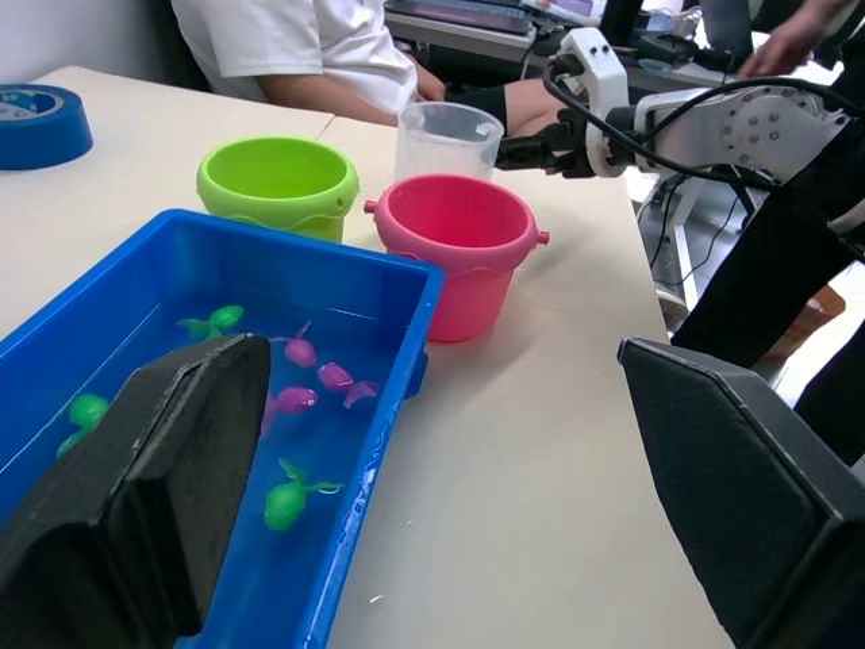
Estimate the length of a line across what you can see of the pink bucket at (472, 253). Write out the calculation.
Real span ≈ 12.1 cm
Endpoints: (433, 175), (500, 309)
Span in pixels = √((500 - 433)² + (309 - 175)²) = 150 px
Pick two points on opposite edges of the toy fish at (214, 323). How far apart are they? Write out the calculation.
Real span ≈ 3.6 cm
Endpoints: (189, 331), (241, 315)
Span in pixels = √((241 - 189)² + (331 - 315)²) = 54 px
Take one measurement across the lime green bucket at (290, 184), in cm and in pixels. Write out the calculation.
Real span ≈ 11.2 cm
Endpoints: (202, 165), (354, 198)
Span in pixels = √((354 - 202)² + (198 - 165)²) = 156 px
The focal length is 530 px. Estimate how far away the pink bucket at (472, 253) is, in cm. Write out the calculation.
Distance = focal length · real span / span in pixels = 530 · 12.1 / 150 = 42.8 cm
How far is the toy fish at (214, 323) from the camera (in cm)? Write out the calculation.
Distance = focal length · real span / span in pixels = 530 · 3.6 / 54 = 35.3 cm
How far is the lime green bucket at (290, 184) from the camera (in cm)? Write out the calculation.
Distance = focal length · real span / span in pixels = 530 · 11.2 / 156 = 38.1 cm
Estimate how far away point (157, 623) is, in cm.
6.4
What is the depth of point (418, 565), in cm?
27.0
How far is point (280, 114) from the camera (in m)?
0.750
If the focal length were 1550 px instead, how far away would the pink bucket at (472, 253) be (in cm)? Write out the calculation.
Distance = focal length · real span / span in pixels = 1550 · 12.1 / 150 = 125.0 cm
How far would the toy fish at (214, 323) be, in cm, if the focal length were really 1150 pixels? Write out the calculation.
Distance = focal length · real span / span in pixels = 1150 · 3.6 / 54 = 76.7 cm
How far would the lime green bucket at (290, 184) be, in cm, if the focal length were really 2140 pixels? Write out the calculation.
Distance = focal length · real span / span in pixels = 2140 · 11.2 / 156 = 153.6 cm
